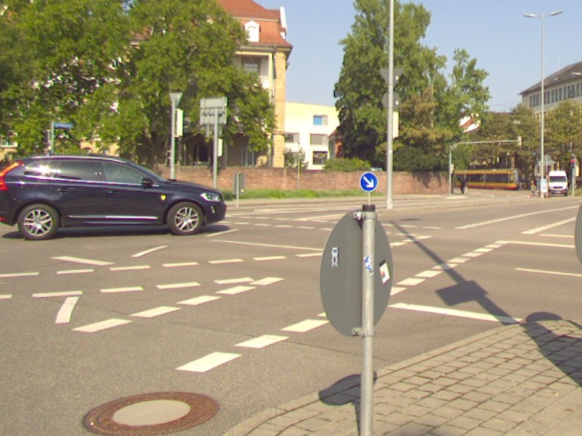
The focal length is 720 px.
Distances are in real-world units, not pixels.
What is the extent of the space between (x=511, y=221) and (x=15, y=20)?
48.7m

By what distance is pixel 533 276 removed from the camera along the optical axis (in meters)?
9.69

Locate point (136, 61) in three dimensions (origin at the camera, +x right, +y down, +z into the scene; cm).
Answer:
(-1455, -1465, 7110)

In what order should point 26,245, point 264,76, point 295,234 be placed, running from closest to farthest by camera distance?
point 26,245
point 295,234
point 264,76

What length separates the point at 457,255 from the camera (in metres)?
11.9

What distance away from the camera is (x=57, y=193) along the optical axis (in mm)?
15015

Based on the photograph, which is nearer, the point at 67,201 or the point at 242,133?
the point at 67,201

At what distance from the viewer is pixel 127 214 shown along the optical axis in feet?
50.6

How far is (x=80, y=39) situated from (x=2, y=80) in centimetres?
2057

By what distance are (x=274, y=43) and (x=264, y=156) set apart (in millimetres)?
12073

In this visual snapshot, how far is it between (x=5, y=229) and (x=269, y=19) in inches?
2652

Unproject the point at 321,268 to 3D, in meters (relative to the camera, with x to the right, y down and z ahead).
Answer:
(0.47, 0.71, 10.77)

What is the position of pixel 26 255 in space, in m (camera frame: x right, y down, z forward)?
(-4.44, 0.58, 13.26)

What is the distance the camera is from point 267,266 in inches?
433

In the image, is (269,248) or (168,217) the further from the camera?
(168,217)

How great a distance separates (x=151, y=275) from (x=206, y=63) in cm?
5273

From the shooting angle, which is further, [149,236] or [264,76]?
[264,76]

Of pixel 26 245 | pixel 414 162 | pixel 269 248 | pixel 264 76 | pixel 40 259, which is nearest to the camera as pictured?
pixel 40 259

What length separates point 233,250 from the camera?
43.4ft

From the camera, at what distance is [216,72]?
203 ft

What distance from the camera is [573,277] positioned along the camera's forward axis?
934 cm

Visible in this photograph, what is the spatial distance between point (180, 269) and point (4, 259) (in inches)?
133

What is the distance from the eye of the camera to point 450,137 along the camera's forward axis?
71132 mm
